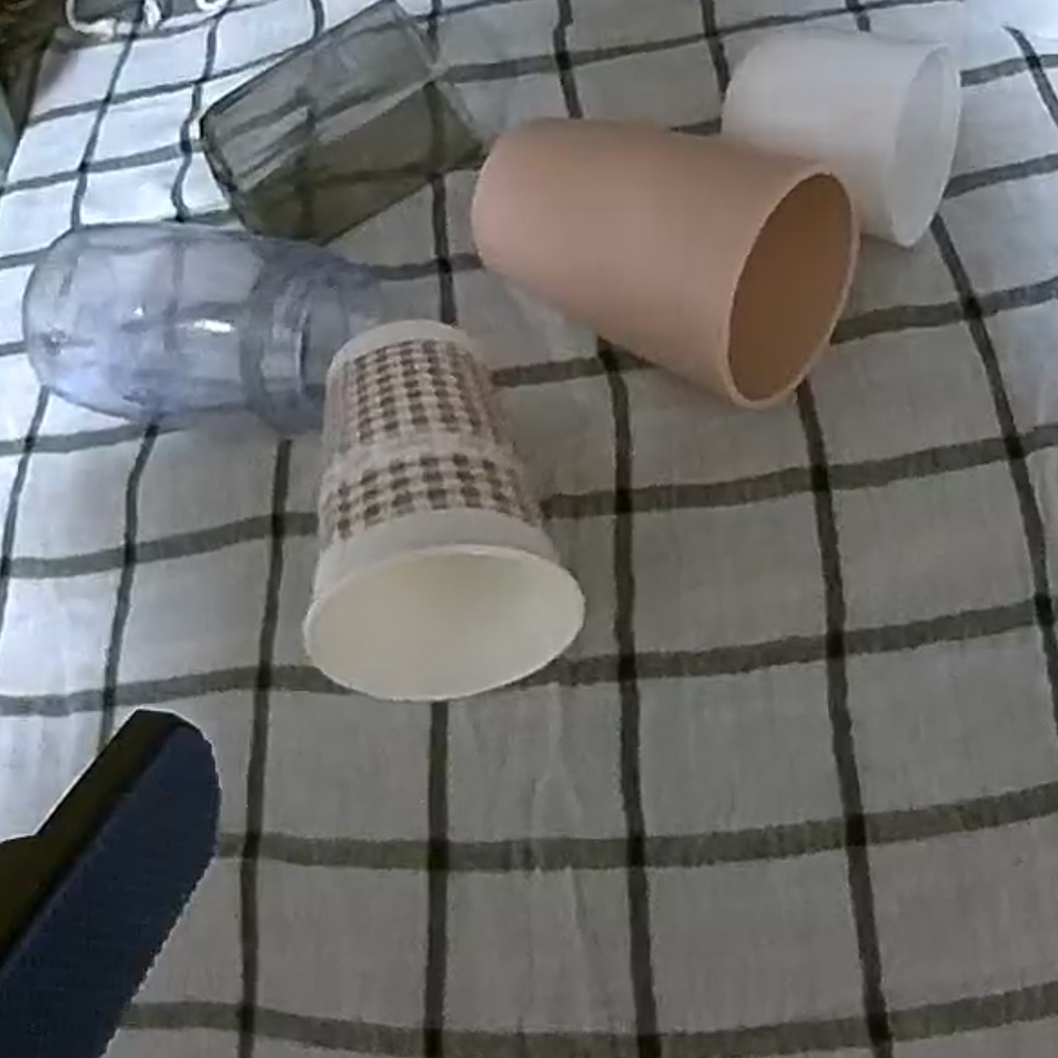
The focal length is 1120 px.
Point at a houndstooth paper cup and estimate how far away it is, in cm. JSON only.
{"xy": [440, 579], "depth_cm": 26.8}
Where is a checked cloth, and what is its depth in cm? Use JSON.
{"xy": [731, 995], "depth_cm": 25.5}
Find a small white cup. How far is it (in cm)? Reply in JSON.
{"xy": [861, 105], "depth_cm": 32.8}
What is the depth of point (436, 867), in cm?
28.5
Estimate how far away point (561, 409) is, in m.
0.360
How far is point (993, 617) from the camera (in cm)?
29.8
